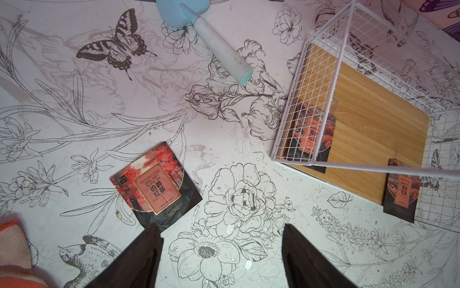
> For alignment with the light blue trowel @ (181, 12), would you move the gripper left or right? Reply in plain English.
With the gripper as reference, the light blue trowel @ (181, 12) sits to the left.
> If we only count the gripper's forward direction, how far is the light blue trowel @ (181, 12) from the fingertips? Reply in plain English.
Depth-wise, along the approach, the light blue trowel @ (181, 12) lies in front of the fingers by 8.3 inches.
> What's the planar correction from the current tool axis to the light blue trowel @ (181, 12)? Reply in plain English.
The sideways and vertical offset from the gripper's axis to the light blue trowel @ (181, 12) is 2.2 inches to the left and 5.3 inches up.
